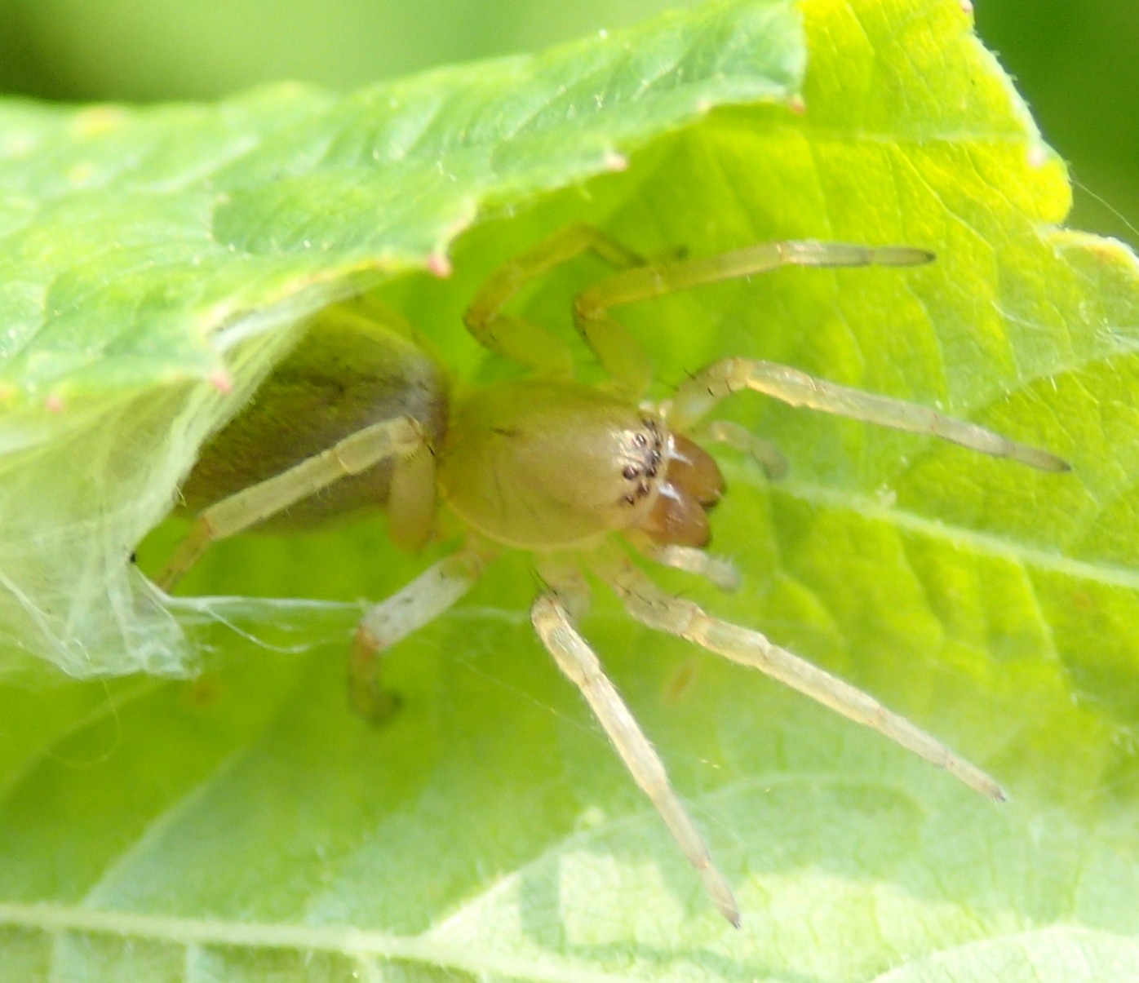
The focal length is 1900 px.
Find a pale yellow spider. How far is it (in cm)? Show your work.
Pixel: (548, 479)
Opposite edges: (233, 424), (1061, 465)
Size in pixels = √((1061 − 233)² + (465 − 424)²) = 829 px
Actual size ≈ 1.3 cm
Distance from the camera = focal length × actual size ÷ size in pixels = 1900 × 1.3 ÷ 829 = 3.0 cm
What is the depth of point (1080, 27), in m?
0.04
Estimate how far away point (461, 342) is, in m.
0.03
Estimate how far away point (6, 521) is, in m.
0.03
